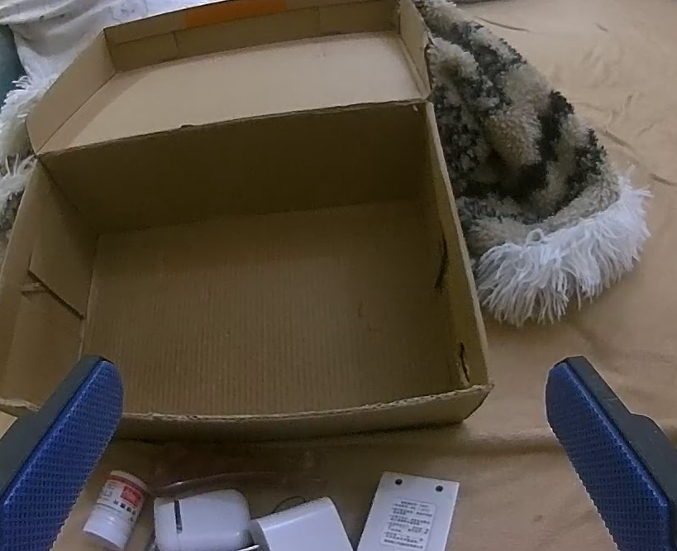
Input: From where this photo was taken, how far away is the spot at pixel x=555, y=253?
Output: 319 millimeters
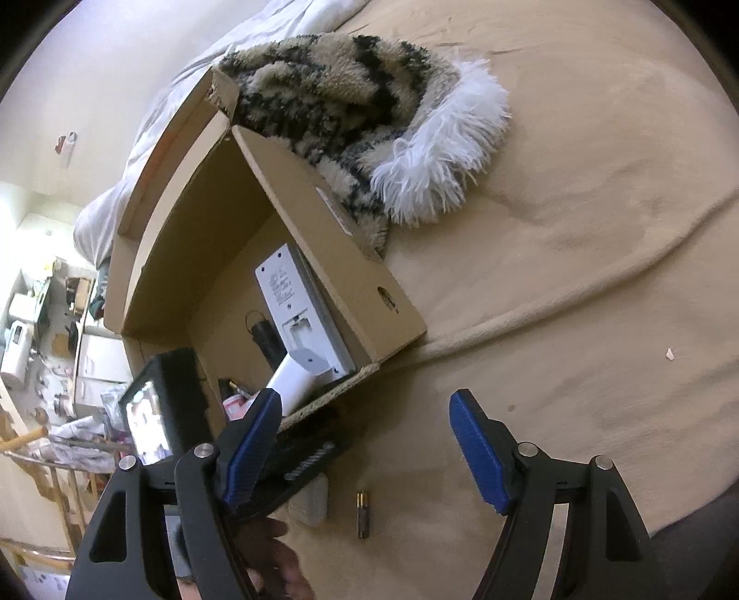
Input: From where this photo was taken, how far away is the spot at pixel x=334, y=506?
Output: 209 millimeters
